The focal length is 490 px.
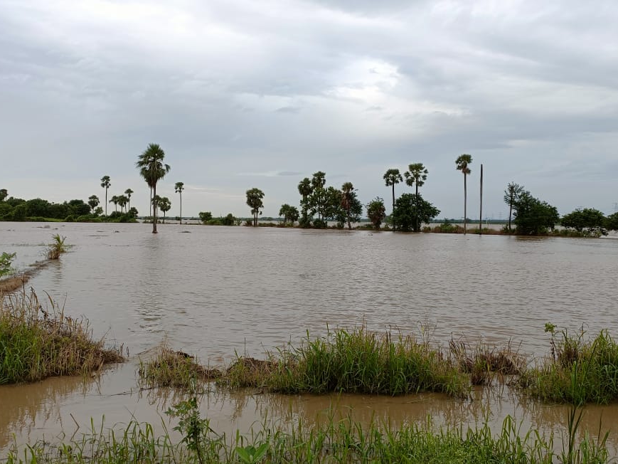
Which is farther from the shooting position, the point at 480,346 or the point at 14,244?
the point at 14,244

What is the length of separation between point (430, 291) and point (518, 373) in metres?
9.81

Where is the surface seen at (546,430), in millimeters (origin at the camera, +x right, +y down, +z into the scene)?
(2399, 2010, 4958)

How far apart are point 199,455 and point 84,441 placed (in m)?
1.40

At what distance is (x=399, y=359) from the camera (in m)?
6.10

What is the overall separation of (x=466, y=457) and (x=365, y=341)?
8.70ft

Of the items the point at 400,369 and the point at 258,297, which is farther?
the point at 258,297

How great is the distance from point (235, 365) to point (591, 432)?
4066mm

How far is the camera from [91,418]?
4502mm

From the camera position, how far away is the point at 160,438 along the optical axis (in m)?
4.51

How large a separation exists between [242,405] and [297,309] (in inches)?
271

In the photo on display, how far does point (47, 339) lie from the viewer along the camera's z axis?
6.40m

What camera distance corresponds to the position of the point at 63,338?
671 centimetres

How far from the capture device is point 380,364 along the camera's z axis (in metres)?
6.04

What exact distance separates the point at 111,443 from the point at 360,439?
7.41 feet

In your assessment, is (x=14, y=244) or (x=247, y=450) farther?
(x=14, y=244)

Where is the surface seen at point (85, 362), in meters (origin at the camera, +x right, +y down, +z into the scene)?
(-2.98, 1.74, 6.43)

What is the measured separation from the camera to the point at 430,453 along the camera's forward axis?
376 cm

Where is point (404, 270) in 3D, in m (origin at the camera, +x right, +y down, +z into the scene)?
(4.55, 1.86, 23.31)

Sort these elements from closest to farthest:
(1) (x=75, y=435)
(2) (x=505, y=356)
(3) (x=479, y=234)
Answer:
(1) (x=75, y=435), (2) (x=505, y=356), (3) (x=479, y=234)

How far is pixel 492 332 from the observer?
10071 millimetres

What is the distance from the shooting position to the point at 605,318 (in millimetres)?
11883

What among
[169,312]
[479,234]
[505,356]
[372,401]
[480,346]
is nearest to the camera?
[372,401]
